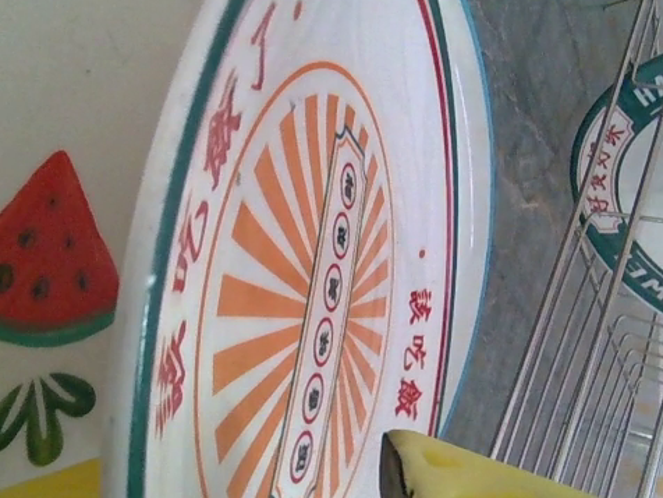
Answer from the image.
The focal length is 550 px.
- Suppose I mirror this picture across its horizontal axis. Would the green-rimmed plate at <659, 229> then appear on the left or right?
- right
- Taking min over x of the image's centre point and the green-rimmed plate at <659, 229>, which would be picked, the centre or the object?
- the centre
